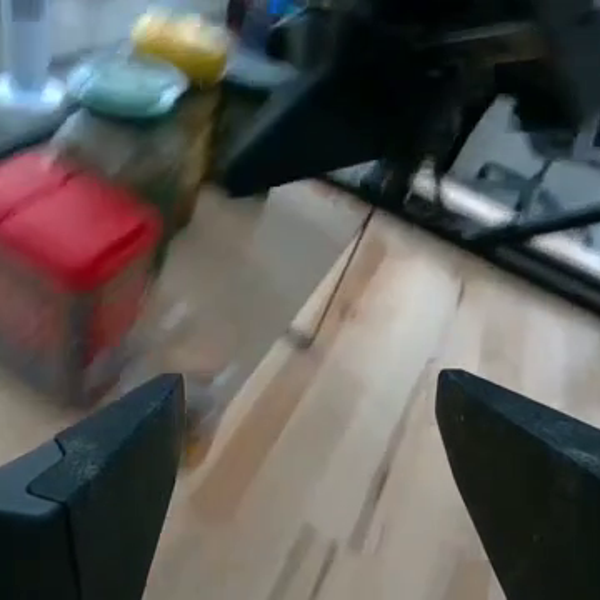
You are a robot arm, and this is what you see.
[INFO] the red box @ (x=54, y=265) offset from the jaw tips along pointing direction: 2.9 inches
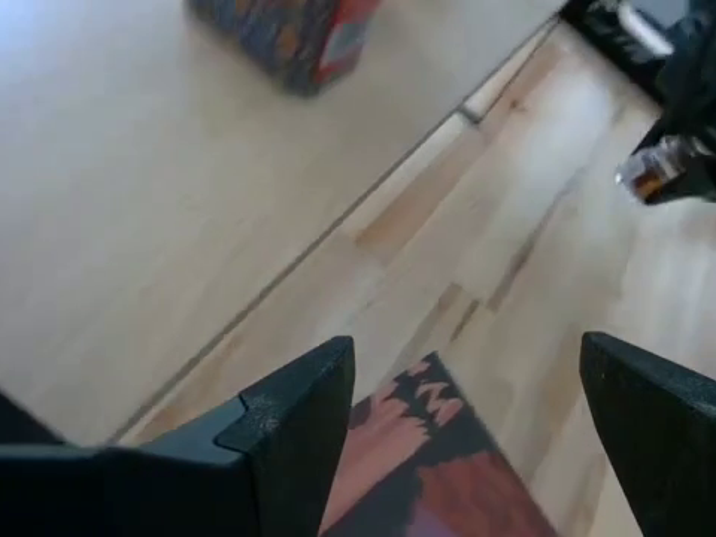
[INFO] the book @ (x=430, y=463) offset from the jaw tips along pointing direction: 5.6 inches
